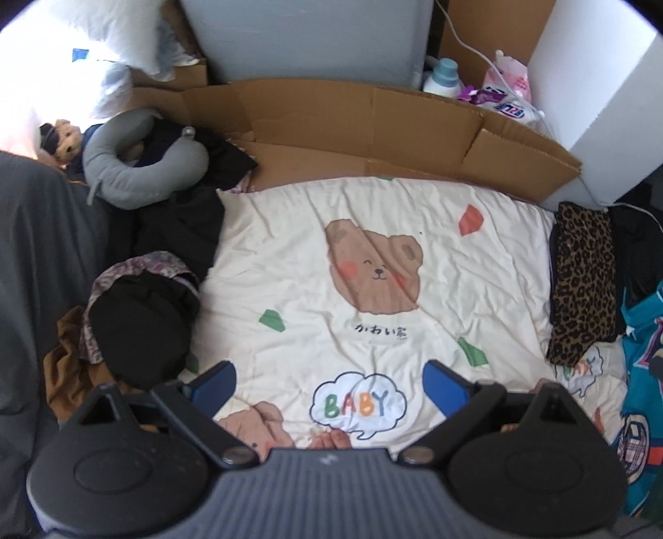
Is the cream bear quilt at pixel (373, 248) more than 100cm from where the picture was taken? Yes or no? no
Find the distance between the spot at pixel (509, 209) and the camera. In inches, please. 22.3in
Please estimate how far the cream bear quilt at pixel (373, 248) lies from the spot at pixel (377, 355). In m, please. 0.194m
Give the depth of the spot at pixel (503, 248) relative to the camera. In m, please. 0.554m
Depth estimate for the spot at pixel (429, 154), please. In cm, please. 55.1cm
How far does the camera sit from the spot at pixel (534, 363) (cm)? 50.0cm
